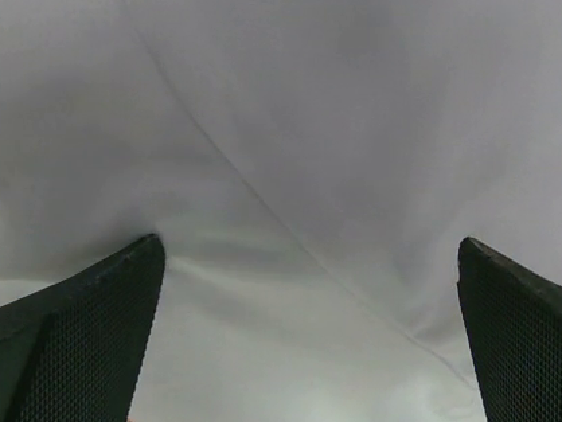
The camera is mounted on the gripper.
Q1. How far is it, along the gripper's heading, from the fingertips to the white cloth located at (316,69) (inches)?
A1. 1.3 inches

